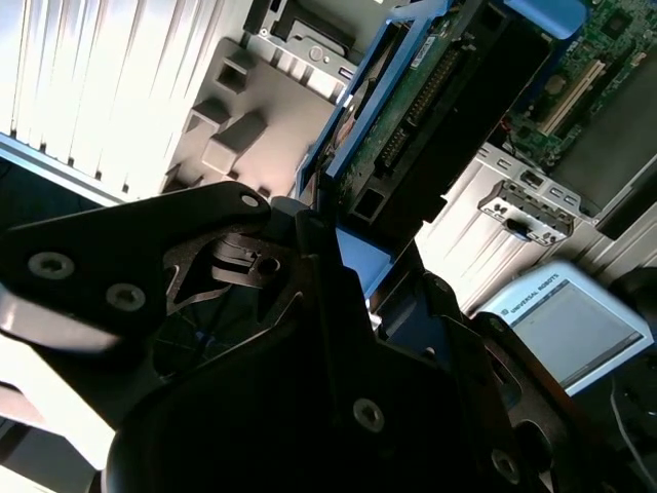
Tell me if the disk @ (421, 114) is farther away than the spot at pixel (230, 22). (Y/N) N
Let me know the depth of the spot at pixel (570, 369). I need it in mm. The depth is 622 mm.
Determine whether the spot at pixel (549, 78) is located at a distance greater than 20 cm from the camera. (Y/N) Y
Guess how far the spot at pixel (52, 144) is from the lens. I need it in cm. Close to 54.5 cm.
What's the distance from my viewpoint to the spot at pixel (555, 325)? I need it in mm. 581 mm, roughly.
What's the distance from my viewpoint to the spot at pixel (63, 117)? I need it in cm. Its depth is about 52.6 cm.
